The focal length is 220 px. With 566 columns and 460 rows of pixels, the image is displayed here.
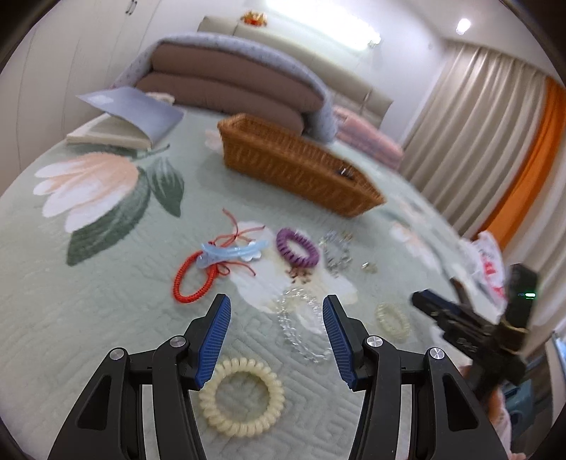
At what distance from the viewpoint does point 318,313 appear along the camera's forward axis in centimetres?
18.6

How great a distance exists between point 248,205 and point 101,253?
7.07 inches

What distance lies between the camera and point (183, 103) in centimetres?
54.7

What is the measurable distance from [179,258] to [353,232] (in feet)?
0.859

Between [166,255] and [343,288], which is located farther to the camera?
[343,288]

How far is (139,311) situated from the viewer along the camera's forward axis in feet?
0.396

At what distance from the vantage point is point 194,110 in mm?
544

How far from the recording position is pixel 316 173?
0.288 metres

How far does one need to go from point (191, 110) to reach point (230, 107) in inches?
5.12

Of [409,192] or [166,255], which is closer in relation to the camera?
[166,255]

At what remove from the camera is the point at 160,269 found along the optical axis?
0.152m

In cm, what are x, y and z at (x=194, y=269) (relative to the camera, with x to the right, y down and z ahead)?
(-6.8, 2.2, 16.7)

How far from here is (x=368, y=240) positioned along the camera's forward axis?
0.340 m

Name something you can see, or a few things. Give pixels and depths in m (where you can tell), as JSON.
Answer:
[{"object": "orange-red tie", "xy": [193, 283]}, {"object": "clear bead bracelet", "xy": [301, 326]}, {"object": "purple spiral tie", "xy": [297, 248]}, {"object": "blue clip", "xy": [230, 252], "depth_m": 0.184}, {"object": "open book", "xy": [124, 120]}, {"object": "silver necklace", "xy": [336, 253]}]

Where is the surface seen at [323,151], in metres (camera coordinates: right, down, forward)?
(0.097, -0.194, 0.436)

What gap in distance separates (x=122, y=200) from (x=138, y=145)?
14.2cm

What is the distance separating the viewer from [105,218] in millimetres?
157

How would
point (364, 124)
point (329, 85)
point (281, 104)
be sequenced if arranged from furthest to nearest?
1. point (329, 85)
2. point (364, 124)
3. point (281, 104)
